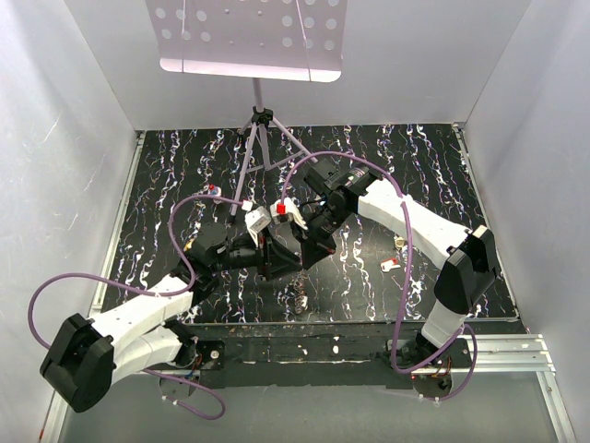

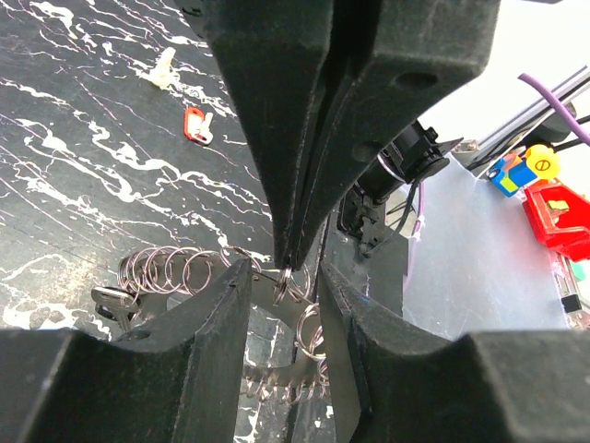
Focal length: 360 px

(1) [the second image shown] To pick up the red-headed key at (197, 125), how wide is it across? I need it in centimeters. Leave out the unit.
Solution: 3.0
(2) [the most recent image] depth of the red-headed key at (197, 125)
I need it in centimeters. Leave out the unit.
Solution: 41.7
